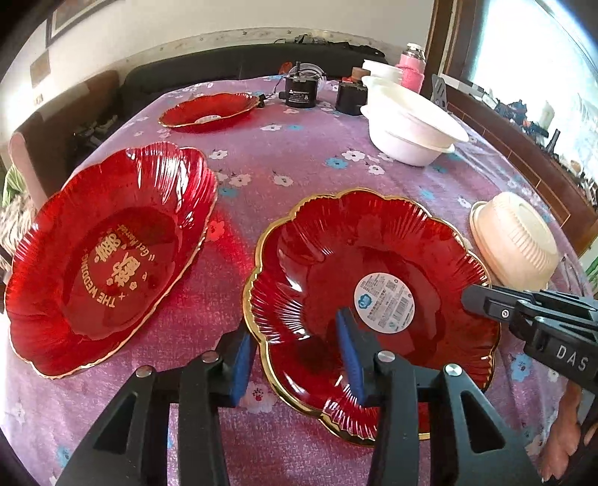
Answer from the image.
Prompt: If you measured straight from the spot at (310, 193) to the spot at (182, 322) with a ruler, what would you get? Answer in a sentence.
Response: The direct distance between the spot at (310, 193) and the spot at (182, 322) works out to 0.146 m.

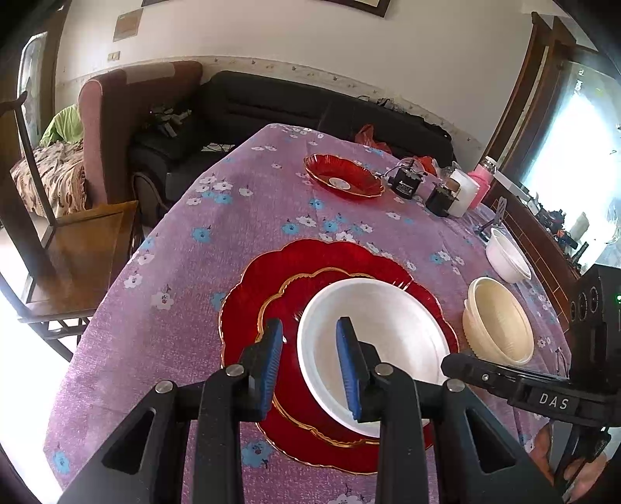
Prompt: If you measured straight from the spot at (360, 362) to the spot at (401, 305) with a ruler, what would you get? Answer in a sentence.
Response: The direct distance between the spot at (360, 362) and the spot at (401, 305) works out to 0.102 m.

